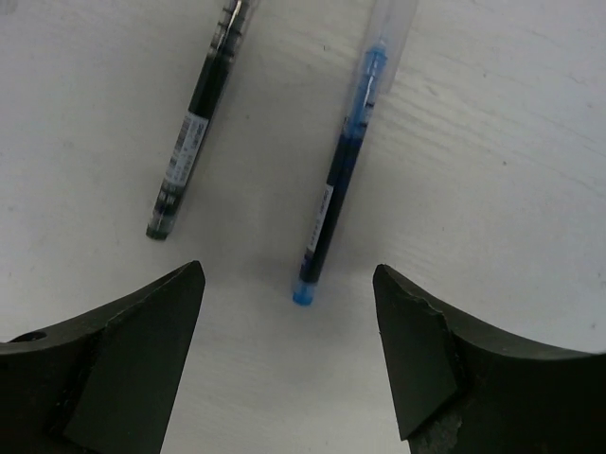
does the spot at pixel column 493, row 52 sit closer to the lens than the spot at pixel column 273, row 264 does Answer: yes
If I'm looking through this camera, how far away is the spot at pixel column 560, row 167? Tell me briefly. Answer: It's about 156 mm away.
Estimate the distance from the camera to the spot at pixel column 358, row 201. Tell me briefly. Answer: About 163 mm.
Depth estimate for the spot at pixel column 507, row 90, please. Tell me briefly. Answer: 146 mm from the camera.
I want to know how far the spot at pixel column 377, row 422 is from the camera. Tell me briefly. Answer: About 203 mm from the camera.
What's the distance to the spot at pixel column 252, row 278 from the camera position? Tell me briefly. Answer: 176 mm, roughly.
Find the real distance, not the image one, between the spot at pixel column 252, row 278 and the spot at pixel column 493, row 52. Tell me briefly. Answer: Straight line: 138 mm.
